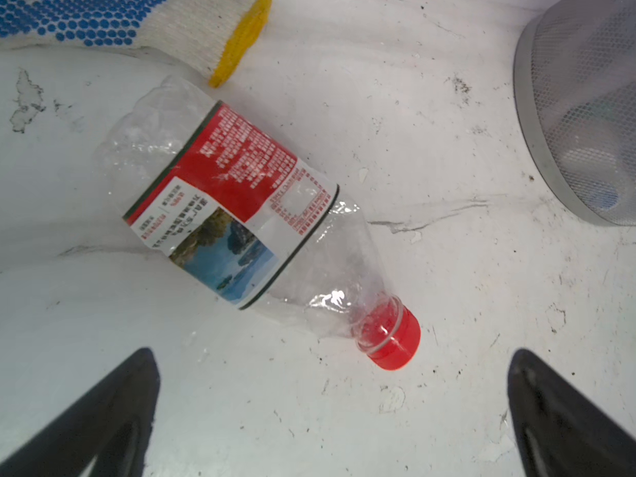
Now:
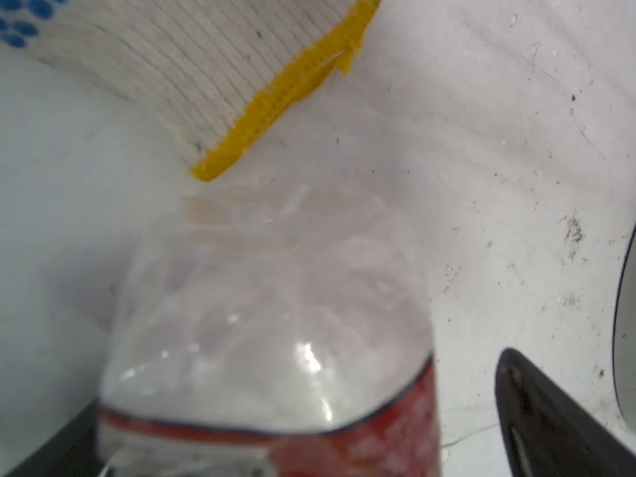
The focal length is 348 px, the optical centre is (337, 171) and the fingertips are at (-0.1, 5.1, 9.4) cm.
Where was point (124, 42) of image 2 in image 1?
[165, 32]
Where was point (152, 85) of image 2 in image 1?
[181, 47]
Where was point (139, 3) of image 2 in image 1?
[167, 16]
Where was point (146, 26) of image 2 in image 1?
[172, 24]
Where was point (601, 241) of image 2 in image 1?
[487, 89]
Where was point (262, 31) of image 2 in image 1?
[220, 15]
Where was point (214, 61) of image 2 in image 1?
[203, 32]
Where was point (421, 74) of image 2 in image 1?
[313, 19]
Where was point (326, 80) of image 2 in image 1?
[261, 32]
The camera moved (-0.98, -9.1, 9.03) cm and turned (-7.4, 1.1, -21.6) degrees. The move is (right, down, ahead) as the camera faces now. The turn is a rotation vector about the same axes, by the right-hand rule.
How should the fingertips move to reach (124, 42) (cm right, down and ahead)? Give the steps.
Match in image 1: (165, 32)
Lens distortion: small, but non-square pixels can throw off triangulation
Depth by eye: about 7.7 cm
Right of the camera: about -4.7 cm
Down from the camera: about -2.7 cm
From the fingertips = (right, down, depth) - fingertips = (-4.7, -2.7, 7.7) - (-0.1, 5.1, 9.4) = (-4.6, -7.8, -1.7) cm
Would closing now pinch that exact spot? no
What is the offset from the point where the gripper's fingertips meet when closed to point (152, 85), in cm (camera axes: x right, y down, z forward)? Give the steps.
Match in image 1: (181, 47)
Lens distortion: small, but non-square pixels can throw off triangulation
Depth by eye: about 8.1 cm
Right of the camera = (x - centre x) * depth / focal length = (152 - 337) * 8.1 / 348 = -4.3 cm
Down from the camera = (y - centre y) * depth / focal length = (85 - 171) * 8.1 / 348 = -2.0 cm
From the fingertips = (right, down, depth) - fingertips = (-4.3, -2.0, 8.1) - (-0.1, 5.1, 9.4) = (-4.2, -7.1, -1.3) cm
Would closing now pinch that exact spot? no
